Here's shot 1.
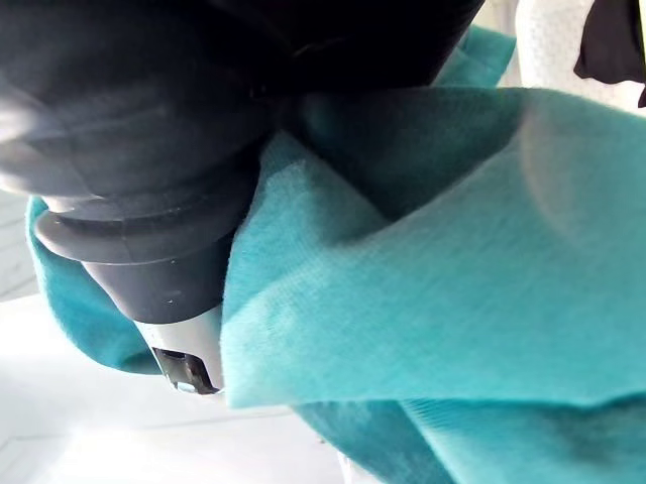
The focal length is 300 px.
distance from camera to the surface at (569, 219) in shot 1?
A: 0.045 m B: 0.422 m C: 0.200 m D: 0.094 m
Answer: A
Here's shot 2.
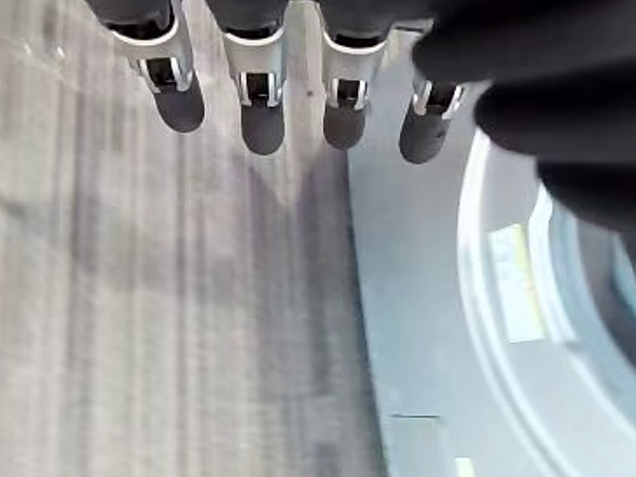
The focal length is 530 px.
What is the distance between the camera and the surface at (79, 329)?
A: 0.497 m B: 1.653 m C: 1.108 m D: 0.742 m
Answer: A
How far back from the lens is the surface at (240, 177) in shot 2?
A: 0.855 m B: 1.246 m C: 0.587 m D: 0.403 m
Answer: C
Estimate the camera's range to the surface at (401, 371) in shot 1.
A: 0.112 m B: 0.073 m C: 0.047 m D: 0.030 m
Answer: C
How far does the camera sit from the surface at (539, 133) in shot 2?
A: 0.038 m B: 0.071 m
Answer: B
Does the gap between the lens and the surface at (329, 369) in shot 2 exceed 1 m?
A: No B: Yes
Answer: A
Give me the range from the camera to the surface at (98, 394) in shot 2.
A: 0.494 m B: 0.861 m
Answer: A
